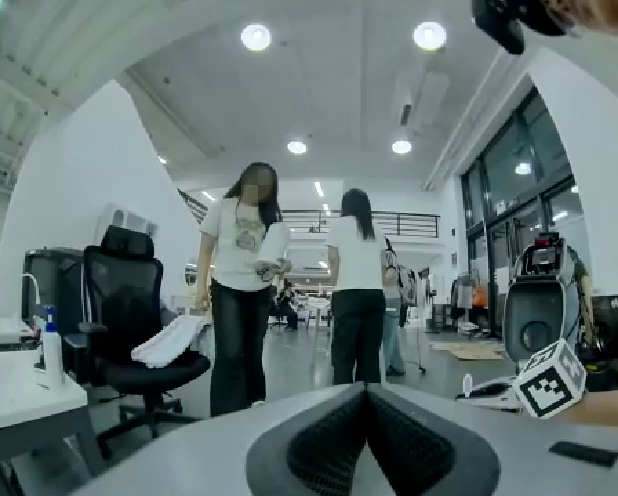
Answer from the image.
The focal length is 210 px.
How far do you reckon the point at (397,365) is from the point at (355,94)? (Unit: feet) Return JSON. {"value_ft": 18.7}
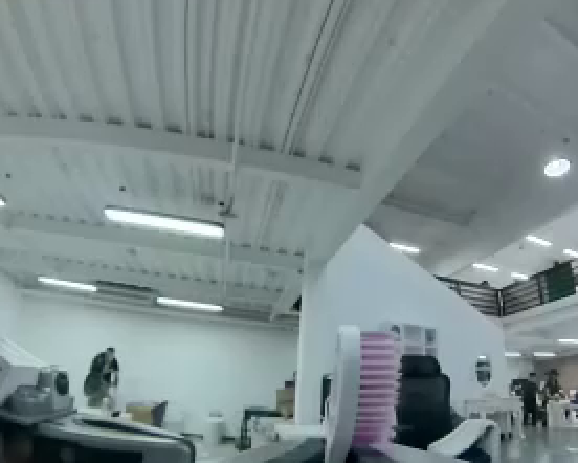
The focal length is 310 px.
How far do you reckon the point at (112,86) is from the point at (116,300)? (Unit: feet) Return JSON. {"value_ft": 16.3}
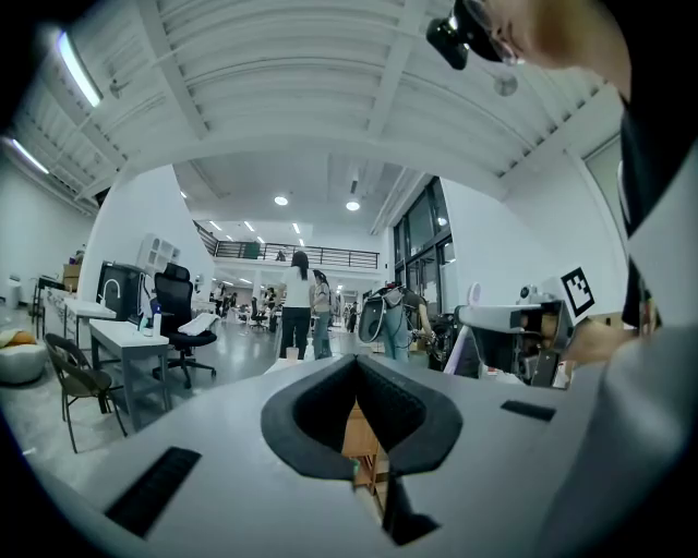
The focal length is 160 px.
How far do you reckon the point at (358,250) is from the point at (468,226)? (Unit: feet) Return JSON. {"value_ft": 16.2}
